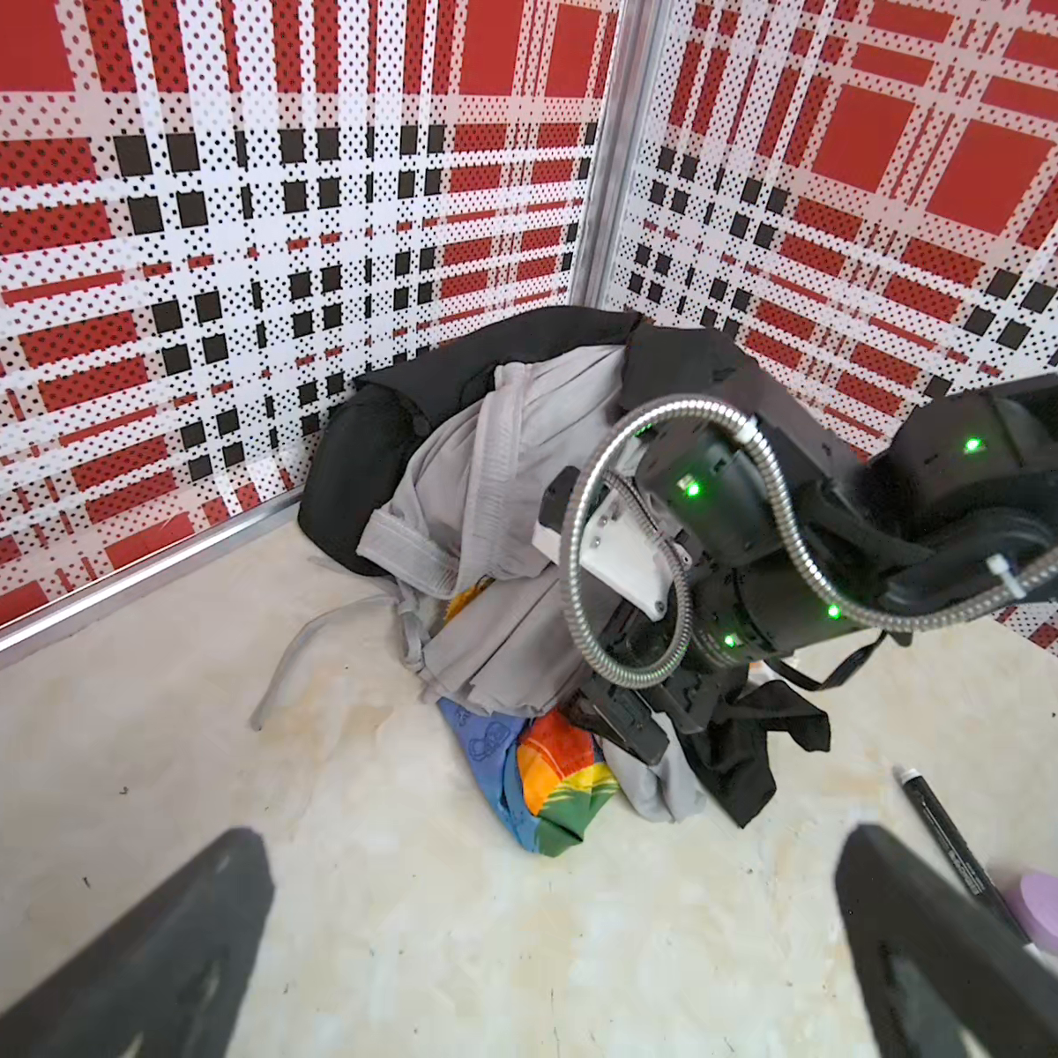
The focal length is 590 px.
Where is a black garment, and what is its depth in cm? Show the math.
Pixel: (725, 751)
Endpoints: (705, 788), (802, 698)
Apparent span = sqrt((802 - 705)^2 + (788 - 698)^2) = 132 px
Real span ≈ 9.0 cm
Distance from the camera = focal length * real span / apparent span = 590 * 9.0 / 132 = 40.2 cm
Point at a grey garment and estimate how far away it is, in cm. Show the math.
Pixel: (666, 791)
Endpoints: (622, 789), (684, 758)
Apparent span = sqrt((684 - 622)^2 + (789 - 758)^2) = 69 px
Real span ≈ 4.5 cm
Distance from the camera = focal length * real span / apparent span = 590 * 4.5 / 69 = 38.5 cm
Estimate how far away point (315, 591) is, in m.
0.49
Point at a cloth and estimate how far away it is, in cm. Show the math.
Pixel: (542, 777)
Endpoints: (479, 788), (583, 731)
Apparent span = sqrt((583 - 479)^2 + (788 - 731)^2) = 119 px
Real span ≈ 7.6 cm
Distance from the camera = focal length * real span / apparent span = 590 * 7.6 / 119 = 37.7 cm
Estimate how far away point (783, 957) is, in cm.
36.0
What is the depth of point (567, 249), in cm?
75.0
